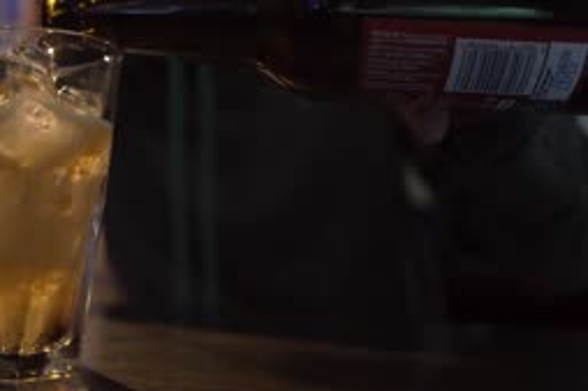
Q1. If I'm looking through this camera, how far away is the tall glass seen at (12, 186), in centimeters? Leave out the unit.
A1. 52.9

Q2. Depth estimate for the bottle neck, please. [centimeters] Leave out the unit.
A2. 60.3

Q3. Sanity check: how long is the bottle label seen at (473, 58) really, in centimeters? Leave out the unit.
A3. 8.4

